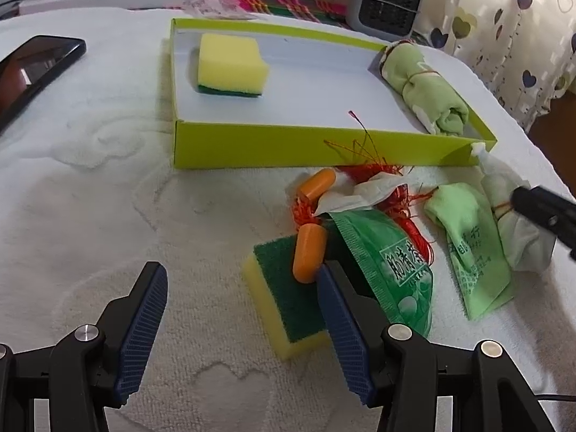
I'm trying to tell which is farther from the camera, the phone or the green tea packet.
=> The phone.
Any idea how far the orange earplug near (x=308, y=253) is from the green-topped sponge near (x=284, y=301), in centimetres?
=> 2.1 cm.
Which is further into the scene, the rolled green towel or the green-topped sponge near (x=284, y=301)?
=> The rolled green towel.
Width across the yellow sponge near (x=231, y=71), please. In centimetres, please.
=> 5.0 cm.
Figure out whether the yellow sponge near (x=231, y=71) or the lime-green tray is nearer the camera.
=> The lime-green tray.
